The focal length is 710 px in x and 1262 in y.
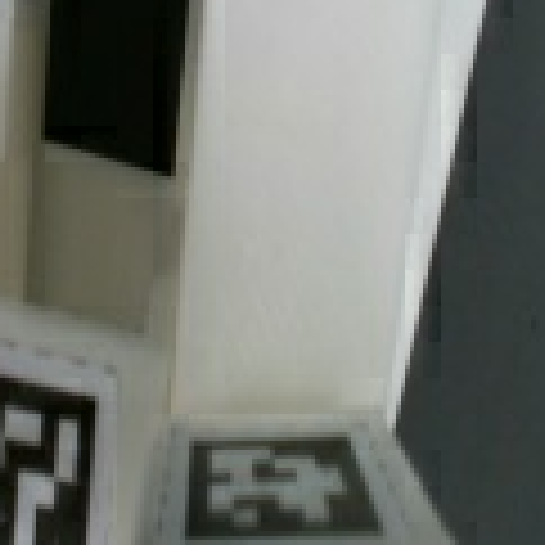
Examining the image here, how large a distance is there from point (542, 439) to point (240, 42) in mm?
150

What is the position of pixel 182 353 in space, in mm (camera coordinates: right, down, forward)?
(-12, 6, 97)

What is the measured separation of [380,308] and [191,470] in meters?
0.04

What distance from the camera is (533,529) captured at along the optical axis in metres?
0.21

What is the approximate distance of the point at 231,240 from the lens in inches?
3.79

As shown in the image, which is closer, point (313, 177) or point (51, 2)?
point (313, 177)

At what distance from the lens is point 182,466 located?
7.6 centimetres

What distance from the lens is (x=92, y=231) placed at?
0.18 m

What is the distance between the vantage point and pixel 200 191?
9.5 centimetres

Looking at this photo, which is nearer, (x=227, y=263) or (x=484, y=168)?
(x=227, y=263)

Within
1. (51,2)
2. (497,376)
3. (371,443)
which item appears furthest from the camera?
(497,376)

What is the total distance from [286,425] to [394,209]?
2.2 centimetres

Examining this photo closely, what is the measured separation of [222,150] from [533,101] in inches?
5.16

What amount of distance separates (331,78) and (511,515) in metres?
0.14

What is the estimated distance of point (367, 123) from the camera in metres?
0.10

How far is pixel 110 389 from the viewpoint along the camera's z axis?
0.10 meters

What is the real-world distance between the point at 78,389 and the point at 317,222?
3.5 centimetres

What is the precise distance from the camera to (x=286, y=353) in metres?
0.10

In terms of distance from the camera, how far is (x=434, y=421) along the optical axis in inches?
8.14

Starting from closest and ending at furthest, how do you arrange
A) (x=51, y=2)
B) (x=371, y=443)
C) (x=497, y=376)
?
(x=371, y=443) < (x=51, y=2) < (x=497, y=376)

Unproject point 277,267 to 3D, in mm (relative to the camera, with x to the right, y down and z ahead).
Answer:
(1, 0, 98)

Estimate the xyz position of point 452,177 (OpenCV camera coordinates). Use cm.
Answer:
(4.9, -1.4, 19.9)

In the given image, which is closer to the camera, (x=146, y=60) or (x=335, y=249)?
(x=335, y=249)
